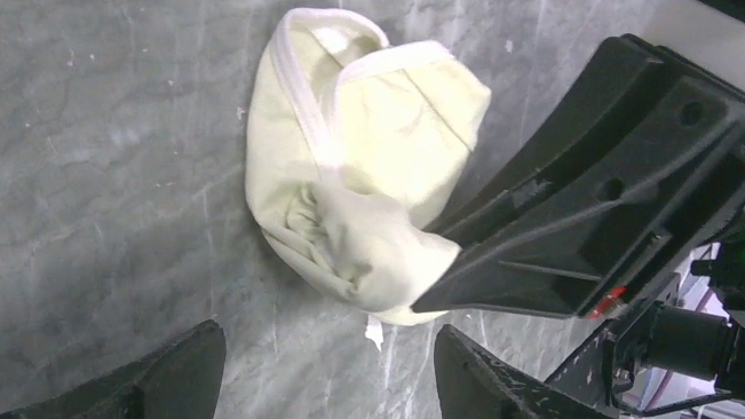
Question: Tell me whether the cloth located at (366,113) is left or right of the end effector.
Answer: From the hand's current position, the cloth located at (366,113) is to the right.

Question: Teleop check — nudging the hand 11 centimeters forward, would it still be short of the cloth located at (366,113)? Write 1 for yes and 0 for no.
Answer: 0

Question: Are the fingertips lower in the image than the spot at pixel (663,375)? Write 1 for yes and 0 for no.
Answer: 0.

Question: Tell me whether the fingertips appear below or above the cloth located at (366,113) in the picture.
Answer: The fingertips appear below the cloth located at (366,113) in the picture.

